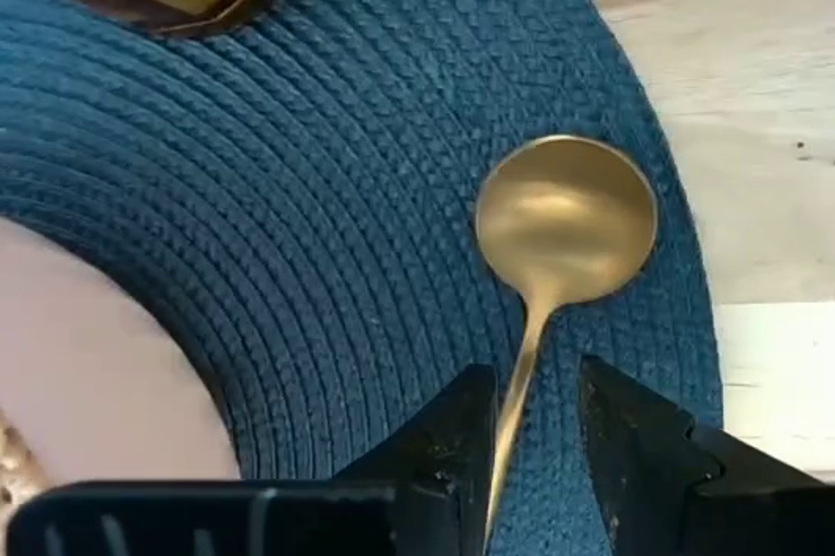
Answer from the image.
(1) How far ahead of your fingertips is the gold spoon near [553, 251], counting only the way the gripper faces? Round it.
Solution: Along the tool axis, the gold spoon near [553, 251] sits beyond the tool tip by 0.02 metres.
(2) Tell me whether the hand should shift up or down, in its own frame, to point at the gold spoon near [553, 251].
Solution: In the gripper frame, pointing straight at the gold spoon near [553, 251] requires the gripper to move up.
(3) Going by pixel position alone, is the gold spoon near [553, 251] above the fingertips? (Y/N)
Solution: Y.
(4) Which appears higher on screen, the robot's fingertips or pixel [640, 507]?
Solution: In the image, the robot's fingertips appear higher than pixel [640, 507].
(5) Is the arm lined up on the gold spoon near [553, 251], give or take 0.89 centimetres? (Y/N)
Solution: N.
